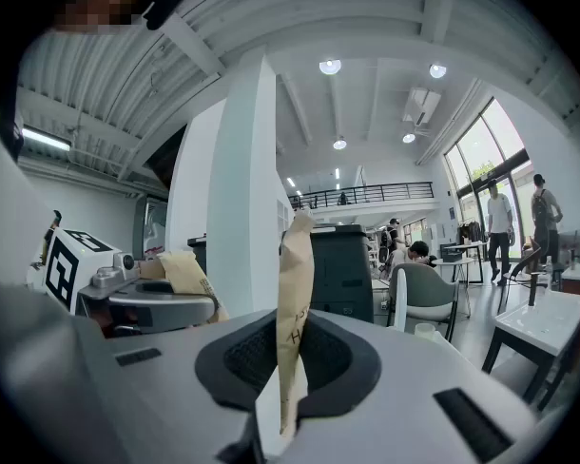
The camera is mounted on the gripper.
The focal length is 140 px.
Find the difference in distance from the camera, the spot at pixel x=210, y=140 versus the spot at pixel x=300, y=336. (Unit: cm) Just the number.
123.8
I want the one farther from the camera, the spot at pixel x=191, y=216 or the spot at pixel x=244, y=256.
spot at pixel x=191, y=216
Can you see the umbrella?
No
